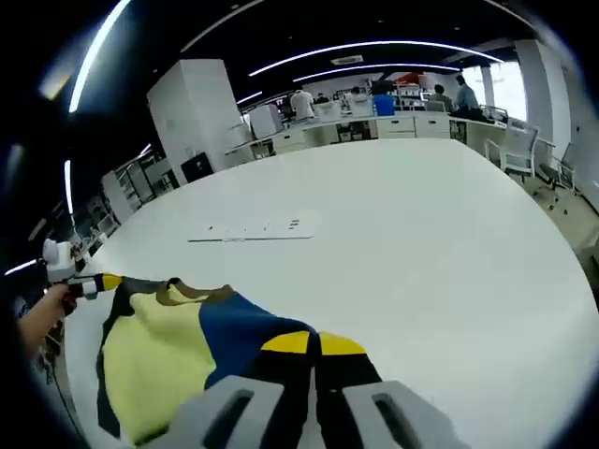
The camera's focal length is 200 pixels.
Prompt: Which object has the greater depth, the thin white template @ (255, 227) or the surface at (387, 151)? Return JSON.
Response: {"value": "surface at (387, 151)"}

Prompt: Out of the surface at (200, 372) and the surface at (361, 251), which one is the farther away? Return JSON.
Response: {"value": "surface at (361, 251)"}

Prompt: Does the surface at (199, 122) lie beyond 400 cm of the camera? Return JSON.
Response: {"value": false}

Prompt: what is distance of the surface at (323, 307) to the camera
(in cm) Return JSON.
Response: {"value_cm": 18.0}

